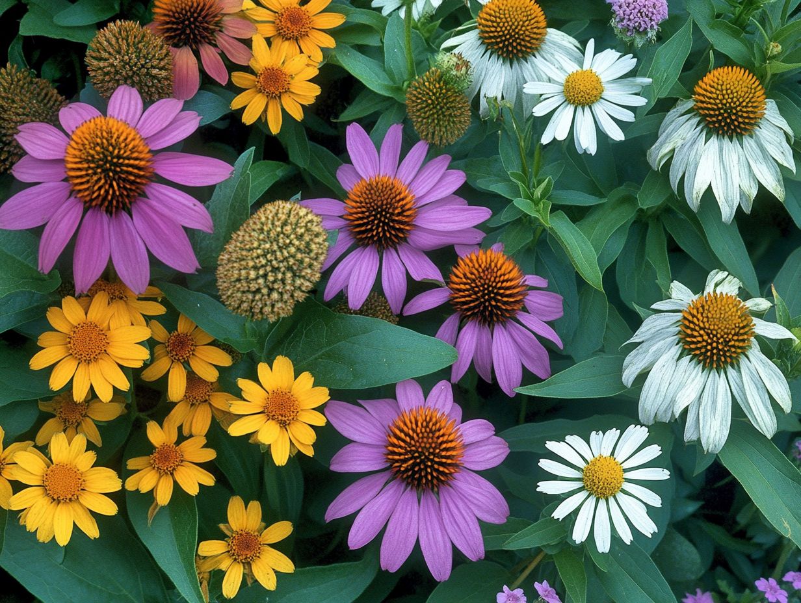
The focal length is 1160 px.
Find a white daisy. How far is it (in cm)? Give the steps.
Position in the image: (708, 361)
Endpoints: (674, 281), (724, 443)
Apparent size = sqrt((724 - 674)^2 + (443 - 281)^2) = 170 px
Physical size: about 7.4 cm
Depth = focal length * physical size / apparent size = 1160 * 7.4 / 170 = 50.5 cm
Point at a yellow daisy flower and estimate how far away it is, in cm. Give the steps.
Position in the image: (89, 347)
Endpoints: (39, 338), (147, 359)
Apparent size = sqrt((147 - 39)^2 + (359 - 338)^2) = 110 px
Physical size: about 4.7 cm
Depth = focal length * physical size / apparent size = 1160 * 4.7 / 110 = 49.6 cm
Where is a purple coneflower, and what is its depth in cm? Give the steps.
Position in the image: (417, 475)
Endpoints: (376, 400), (471, 559)
Apparent size = sqrt((471 - 376)^2 + (559 - 400)^2) = 185 px
Physical size: about 8.2 cm
Depth = focal length * physical size / apparent size = 1160 * 8.2 / 185 = 51.4 cm
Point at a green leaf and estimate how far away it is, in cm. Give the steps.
Position in the image: (355, 349)
Endpoints: (165, 292), (453, 361)
Apparent size = sqrt((453 - 165)^2 + (361 - 292)^2) = 296 px
Physical size: about 13.0 cm
Depth = focal length * physical size / apparent size = 1160 * 13.0 / 296 = 50.9 cm
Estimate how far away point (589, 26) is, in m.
0.627
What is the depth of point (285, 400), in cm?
49.4
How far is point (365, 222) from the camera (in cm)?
53.3
